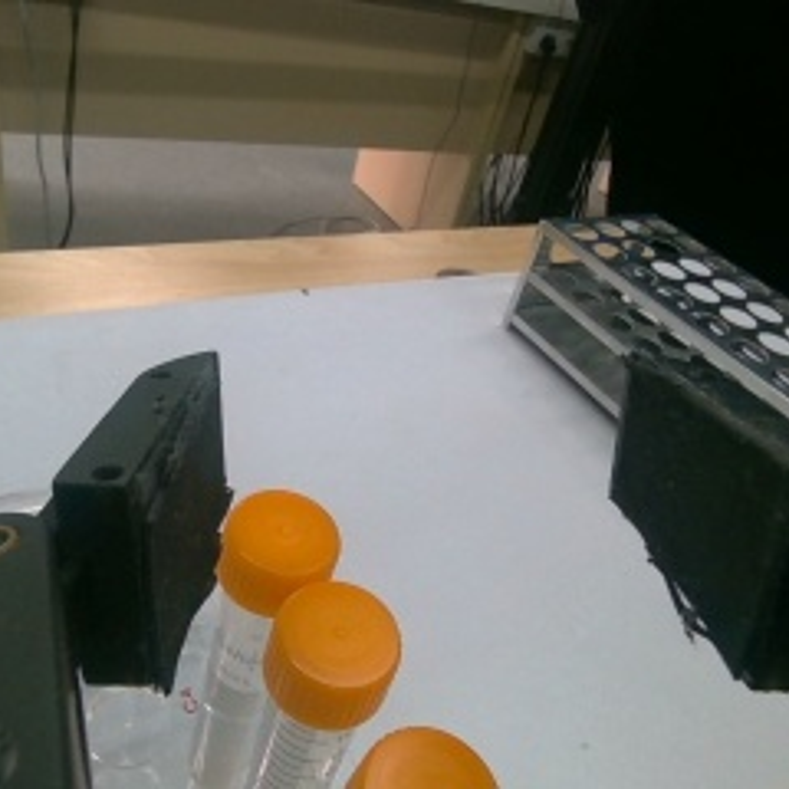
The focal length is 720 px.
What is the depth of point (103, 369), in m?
0.336
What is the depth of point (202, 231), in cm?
191.2
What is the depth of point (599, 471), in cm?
35.6
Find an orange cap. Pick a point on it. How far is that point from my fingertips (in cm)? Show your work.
Where the fingertips would meet: at (410, 406), depth ≈ 11.2 cm
Orange cap: at (336, 636), depth ≈ 11.1 cm
Ahead = object depth − fingertip depth = 11.1 − 11.2 = -0.1 cm
Right of the fingertips ≈ -1.1 cm
Down from the fingertips ≈ 3.6 cm
Total distance = √(ahead² + right² + down²) = √((-0.1)² + (-1.1)² + 3.6²) = 3.8 cm
